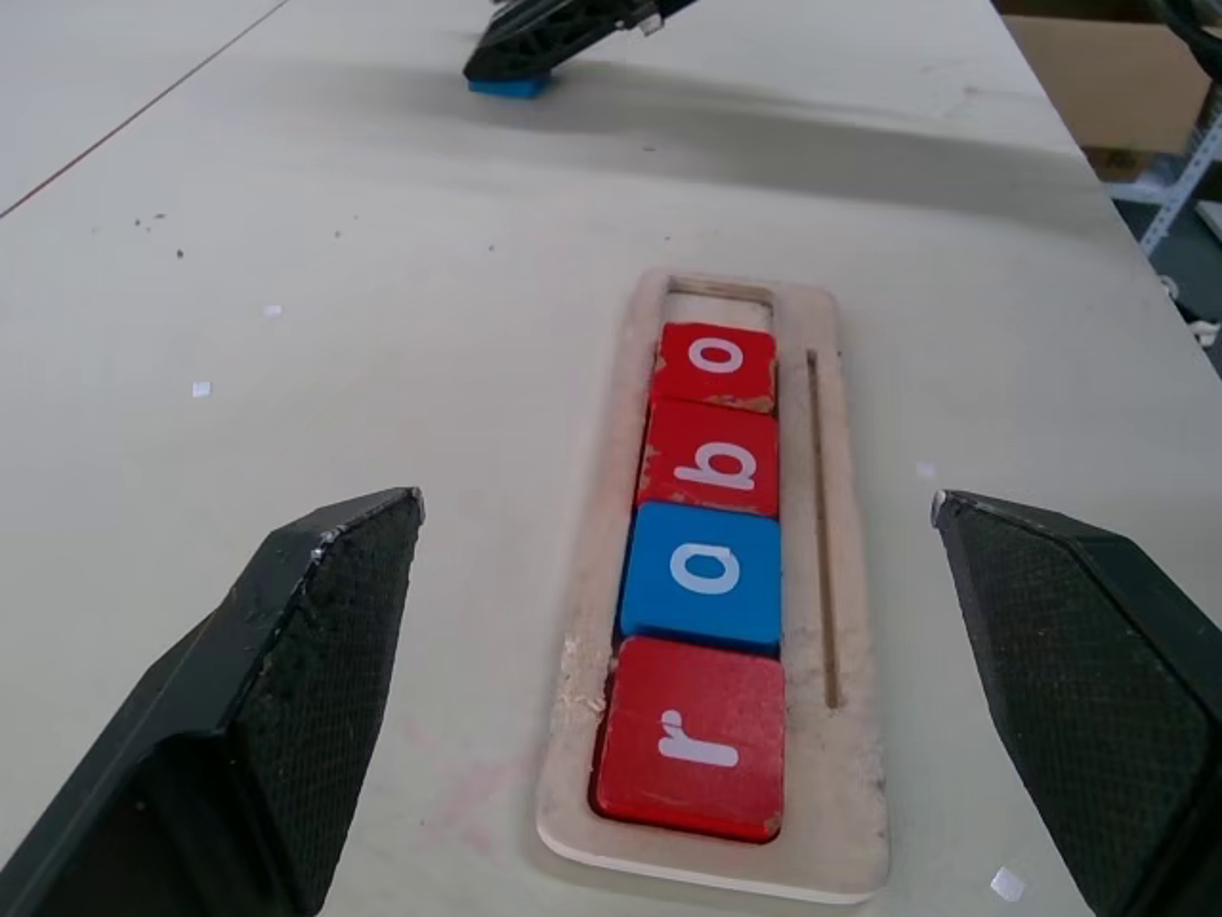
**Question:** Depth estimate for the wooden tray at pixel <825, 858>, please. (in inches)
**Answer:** 4.9 inches.

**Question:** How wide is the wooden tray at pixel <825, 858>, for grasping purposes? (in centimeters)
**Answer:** 6.2 centimeters.

